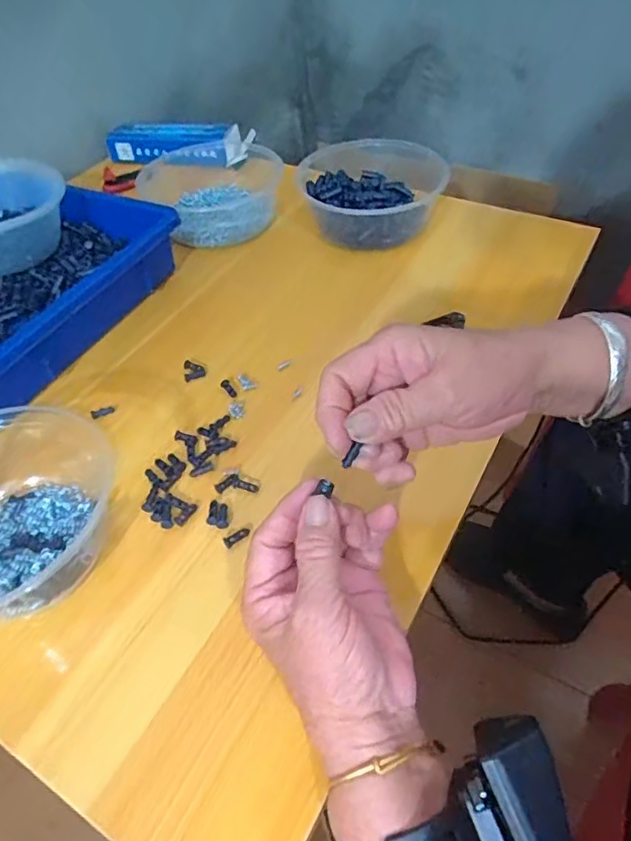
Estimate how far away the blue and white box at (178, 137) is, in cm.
68.4
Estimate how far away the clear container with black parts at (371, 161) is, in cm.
54.2
